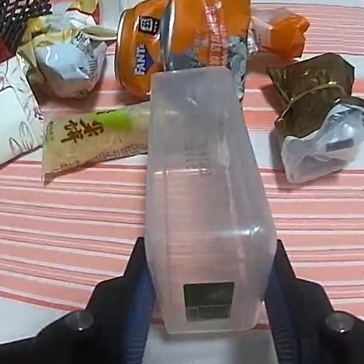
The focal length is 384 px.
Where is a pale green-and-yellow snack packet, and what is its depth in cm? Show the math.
Pixel: (96, 140)
Endpoints: (87, 111), (102, 162)
Span in the image = sqrt((102 - 87)^2 + (162 - 111)^2) = 53 px
Physical span ≈ 2.8 cm
Depth = focal length * physical span / span in the image = 384 * 2.8 / 53 = 20.3 cm
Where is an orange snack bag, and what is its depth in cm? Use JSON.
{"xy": [214, 8], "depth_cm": 18.5}
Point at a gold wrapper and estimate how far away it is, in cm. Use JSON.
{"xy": [313, 84], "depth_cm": 19.7}
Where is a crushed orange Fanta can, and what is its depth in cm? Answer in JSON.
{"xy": [147, 52], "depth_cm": 20.0}
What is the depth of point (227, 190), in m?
0.104
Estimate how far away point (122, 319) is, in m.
0.076
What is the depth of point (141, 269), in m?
0.100
